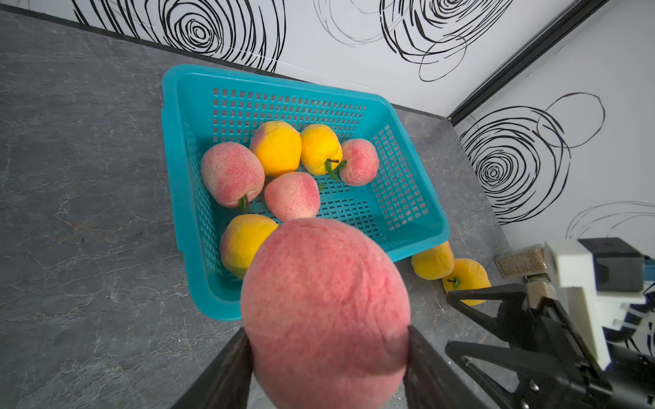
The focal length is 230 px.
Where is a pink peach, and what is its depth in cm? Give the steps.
Position in the image: (230, 166)
Edges: (208, 190), (256, 156)
Size in pixels = sqrt((256 - 208)^2 + (190 - 156)^2) = 59 px
Physical size ≈ 6.6 cm
Depth = focal length * physical size / size in pixels = 230 * 6.6 / 59 = 25.7 cm
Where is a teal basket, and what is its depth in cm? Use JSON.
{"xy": [219, 104], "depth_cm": 29.4}
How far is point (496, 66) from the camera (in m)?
0.656
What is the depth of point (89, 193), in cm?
26.1
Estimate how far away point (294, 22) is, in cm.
43.0
